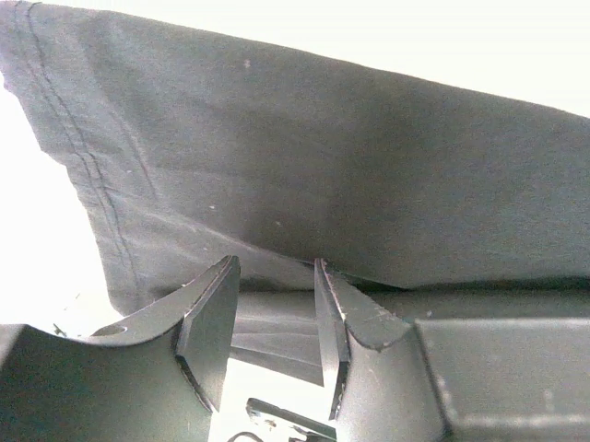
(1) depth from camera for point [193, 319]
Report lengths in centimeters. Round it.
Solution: 8 cm.
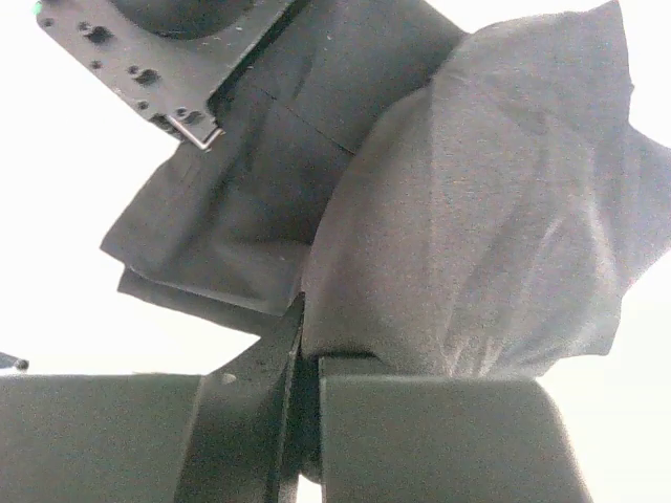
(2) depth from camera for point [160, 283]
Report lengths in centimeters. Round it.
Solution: 26 cm.
